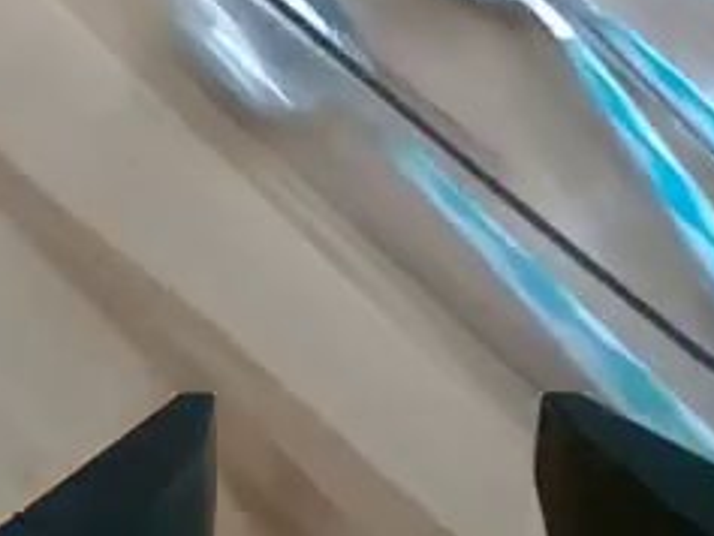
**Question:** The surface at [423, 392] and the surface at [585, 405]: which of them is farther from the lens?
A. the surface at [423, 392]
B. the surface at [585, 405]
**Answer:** A. the surface at [423, 392]

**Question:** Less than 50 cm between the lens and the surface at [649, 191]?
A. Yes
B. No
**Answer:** A. Yes

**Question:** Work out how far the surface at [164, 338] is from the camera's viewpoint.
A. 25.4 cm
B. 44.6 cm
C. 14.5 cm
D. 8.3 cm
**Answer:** A. 25.4 cm

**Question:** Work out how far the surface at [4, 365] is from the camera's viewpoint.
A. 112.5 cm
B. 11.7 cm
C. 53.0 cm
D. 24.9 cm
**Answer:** D. 24.9 cm

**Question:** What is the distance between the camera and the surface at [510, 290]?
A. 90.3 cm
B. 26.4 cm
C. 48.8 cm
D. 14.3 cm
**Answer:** B. 26.4 cm

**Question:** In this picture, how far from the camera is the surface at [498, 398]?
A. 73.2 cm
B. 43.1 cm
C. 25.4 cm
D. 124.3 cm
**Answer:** C. 25.4 cm

